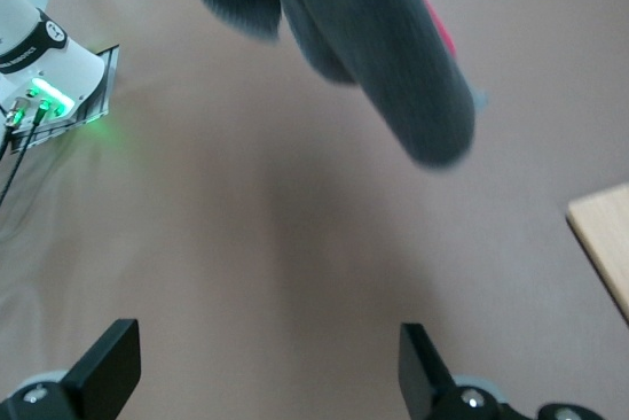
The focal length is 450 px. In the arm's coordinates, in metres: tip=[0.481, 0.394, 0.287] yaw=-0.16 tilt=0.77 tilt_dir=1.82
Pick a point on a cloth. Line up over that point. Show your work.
Cloth: at (322, 8)
Spot straight below the gripper: (408, 403)
Gap right in the picture ≈ 0.034 m (measured in the arm's xy plane; from this camera angle, the point appears left of the landing spot)
Gap up in the picture ≈ 0.134 m
Picture right, in the arm's axes = (cos(yaw), sin(yaw)) = (cos(-0.16), sin(-0.16)) = (0.987, -0.159)
Picture up, in the arm's axes = (-sin(yaw), cos(yaw)) = (0.159, 0.987)
Move = gap right × picture right + gap up × picture up = 0.034 × (0.987, -0.159) + 0.134 × (0.159, 0.987) = (0.055, 0.127) m
Target = tip + move = (0.481, 0.394) + (0.055, 0.127) = (0.536, 0.521) m
Distance to move = √(0.055² + 0.127²) = 0.138 m
Already lined up (within 0.02 m)? 0.138 ≥ 0.02, so no
